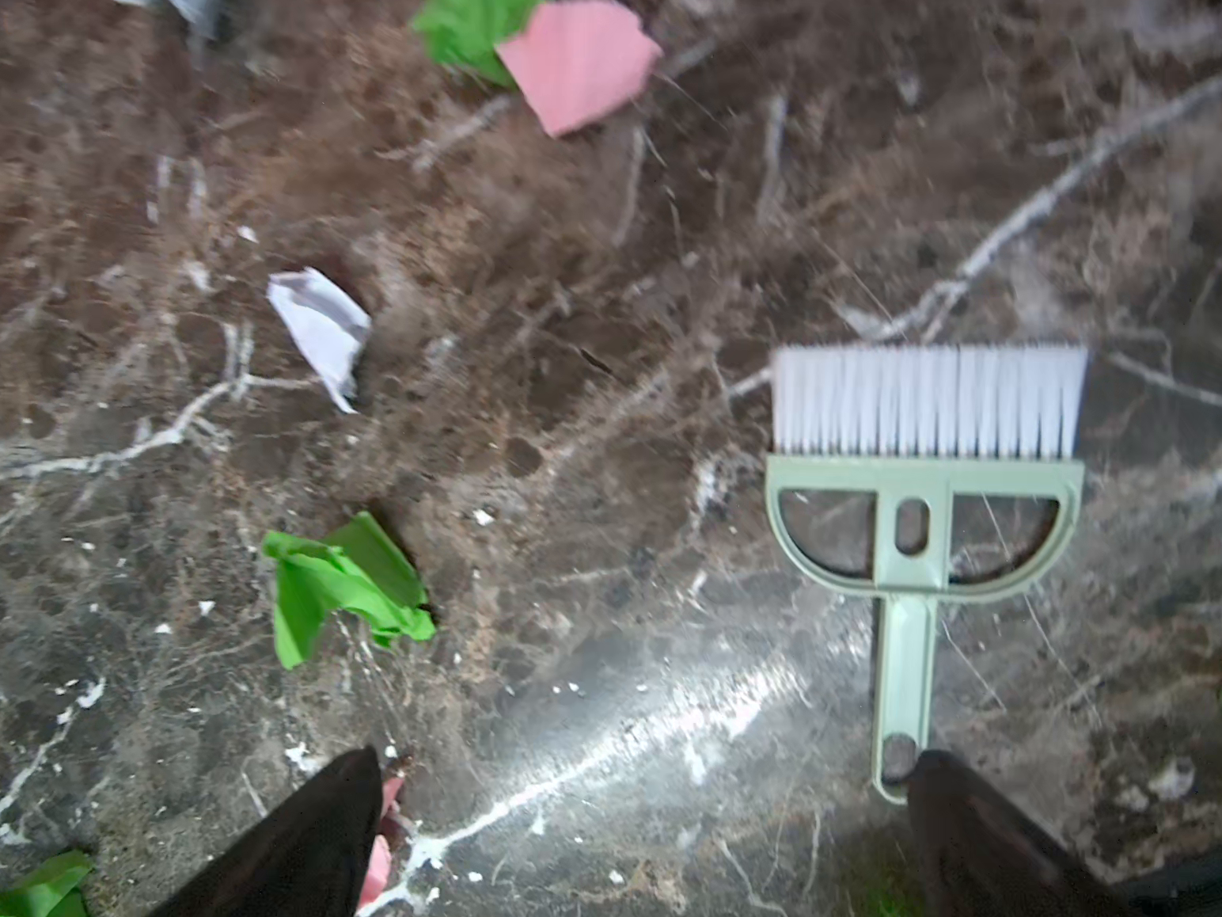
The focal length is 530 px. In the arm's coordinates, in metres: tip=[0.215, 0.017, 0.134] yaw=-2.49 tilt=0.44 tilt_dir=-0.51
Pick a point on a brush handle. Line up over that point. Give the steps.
Brush handle: pixel (908, 613)
Spot straight below the gripper: (692, 584)
Offset right in the image: about 0.083 m
Offset up in the image: about -0.007 m
Image right, in the arm's axes = (cos(yaw), sin(yaw)) = (cos(-2.49), sin(-2.49)) = (-0.795, -0.606)
Image up, in the arm's axes = (-sin(yaw), cos(yaw)) = (0.606, -0.795)
Move = offset right * image right + offset up * image up = 0.083 * (-0.795, -0.606) + (-0.007) * (0.606, -0.795) = (-0.070, -0.045) m
Target = tip + move = (0.215, 0.017) + (-0.070, -0.045) = (0.145, -0.028) m
Length of the move = sqrt((-0.070)^2 + (-0.045)^2) = 0.083 m
Already lined up (within 0.02 m)? 0.083 >= 0.02, so no
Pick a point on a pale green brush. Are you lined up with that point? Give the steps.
Pale green brush: pixel (929, 425)
Spot straight below the gripper: (692, 584)
Offset right in the image: about 0.089 m
Offset up in the image: about 0.060 m
Image right, in the arm's axes = (cos(yaw), sin(yaw)) = (cos(-2.49), sin(-2.49)) = (-0.795, -0.606)
Image up, in the arm's axes = (-sin(yaw), cos(yaw)) = (0.606, -0.795)
Move = offset right * image right + offset up * image up = 0.089 * (-0.795, -0.606) + 0.060 * (0.606, -0.795) = (-0.034, -0.102) m
Target = tip + move = (0.215, 0.017) + (-0.034, -0.102) = (0.181, -0.085) m
Length of the move = sqrt((-0.034)^2 + (-0.102)^2) = 0.108 m
Lined up (within 0.02 m)? 0.108 >= 0.02, so no
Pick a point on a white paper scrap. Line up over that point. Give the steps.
White paper scrap: pixel (323, 316)
Spot straight below the gripper: (692, 584)
Offset right in the image: about -0.151 m
Offset up in the image: about 0.104 m
Image right, in the arm's axes = (cos(yaw), sin(yaw)) = (cos(-2.49), sin(-2.49)) = (-0.795, -0.606)
Image up, in the arm's axes = (-sin(yaw), cos(yaw)) = (0.606, -0.795)
Move = offset right * image right + offset up * image up = -0.151 * (-0.795, -0.606) + 0.104 * (0.606, -0.795) = (0.183, 0.009) m
Target = tip + move = (0.215, 0.017) + (0.183, 0.009) = (0.398, 0.026) m
Length of the move = sqrt(0.183^2 + 0.009^2) = 0.183 m
Already lined up (within 0.02 m)? 0.183 >= 0.02, so no
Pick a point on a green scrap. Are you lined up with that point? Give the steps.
Green scrap: pixel (354, 573)
Spot straight below the gripper: (692, 584)
Offset right in the image: about -0.134 m
Offset up in the image: about 0.006 m
Image right, in the arm's axes = (cos(yaw), sin(yaw)) = (cos(-2.49), sin(-2.49)) = (-0.795, -0.606)
Image up, in the arm's axes = (-sin(yaw), cos(yaw)) = (0.606, -0.795)
Move = offset right * image right + offset up * image up = -0.134 * (-0.795, -0.606) + 0.006 * (0.606, -0.795) = (0.110, 0.076) m
Target = tip + move = (0.215, 0.017) + (0.110, 0.076) = (0.325, 0.093) m
Length of the move = sqrt(0.110^2 + 0.076^2) = 0.134 m
Lined up (within 0.02 m)? 0.134 >= 0.02, so no
